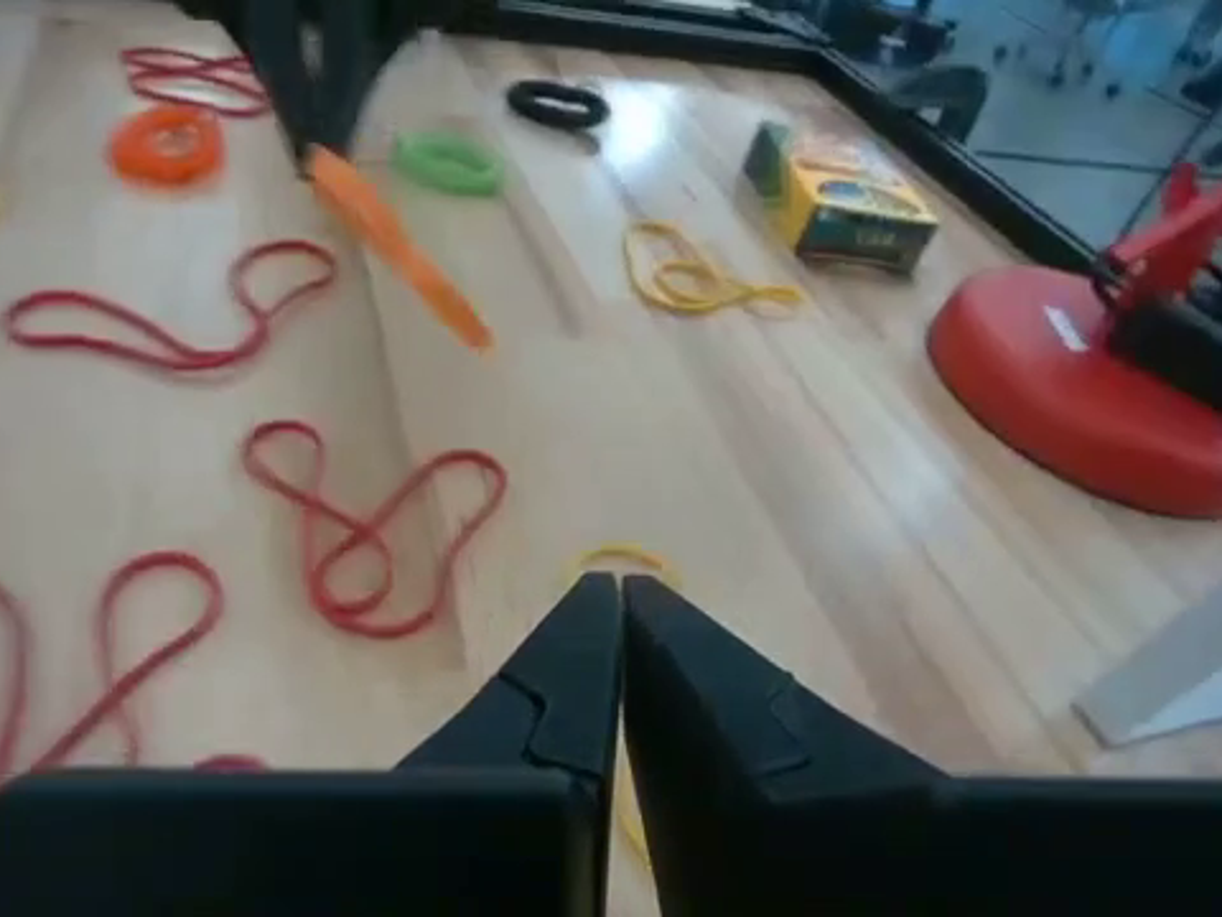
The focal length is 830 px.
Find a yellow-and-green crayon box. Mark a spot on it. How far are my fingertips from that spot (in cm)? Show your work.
Where the fingertips would meet: pixel (633, 604), depth ~ 10.9 cm
Yellow-and-green crayon box: pixel (851, 215), depth ~ 40.8 cm
Ahead = object depth - fingertip depth = 40.8 - 10.9 = 29.9 cm
Right of the fingertips ~ 13.7 cm
Down from the fingertips ~ -14.2 cm
Distance = sqrt(ahead**2 + right**2 + down**2) = sqrt(29.9**2 + 13.7**2 + (-14.2)**2) = 35.8 cm
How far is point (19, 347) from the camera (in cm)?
25.9
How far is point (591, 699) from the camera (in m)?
0.07
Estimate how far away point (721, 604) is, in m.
0.24
